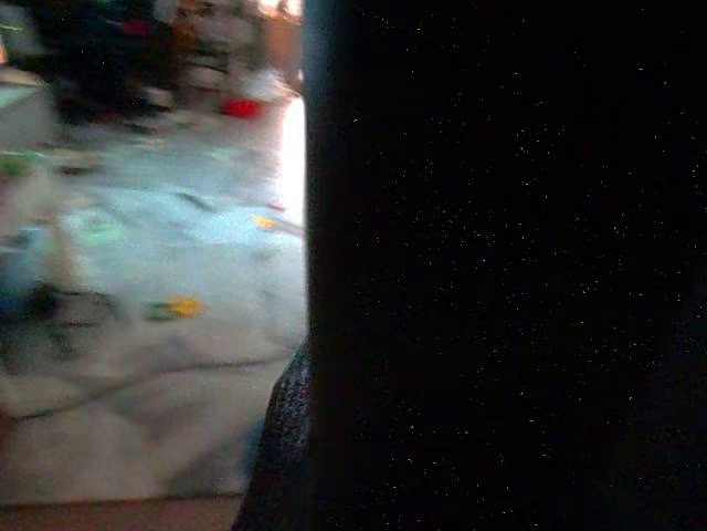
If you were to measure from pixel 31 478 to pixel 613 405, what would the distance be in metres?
1.083

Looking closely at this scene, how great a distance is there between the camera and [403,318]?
56 mm

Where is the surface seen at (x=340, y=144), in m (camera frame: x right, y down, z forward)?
(-0.002, -0.013, 0.051)

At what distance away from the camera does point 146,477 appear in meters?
0.868

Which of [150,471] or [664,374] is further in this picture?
[150,471]

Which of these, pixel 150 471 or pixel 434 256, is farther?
pixel 150 471

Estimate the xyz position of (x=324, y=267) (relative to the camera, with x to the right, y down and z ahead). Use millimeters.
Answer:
(-4, 1, 56)

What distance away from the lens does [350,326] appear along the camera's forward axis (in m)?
0.057

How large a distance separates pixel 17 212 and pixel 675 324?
1151 mm

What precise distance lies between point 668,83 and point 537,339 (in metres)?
0.031

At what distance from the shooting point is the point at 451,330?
0.056 metres

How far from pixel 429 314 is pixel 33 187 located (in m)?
1.196

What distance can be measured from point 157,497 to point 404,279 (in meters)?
0.979

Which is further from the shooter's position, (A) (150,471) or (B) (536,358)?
(A) (150,471)

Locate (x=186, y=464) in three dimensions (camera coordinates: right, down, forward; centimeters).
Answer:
(-33.8, 40.4, 89.9)

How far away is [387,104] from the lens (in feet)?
0.162

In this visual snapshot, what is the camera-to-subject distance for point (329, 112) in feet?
0.166

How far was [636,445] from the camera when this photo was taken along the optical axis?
5.6 cm

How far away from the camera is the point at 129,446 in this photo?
0.912m

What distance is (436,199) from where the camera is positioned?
5.1 centimetres

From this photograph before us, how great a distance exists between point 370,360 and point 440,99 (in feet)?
0.107
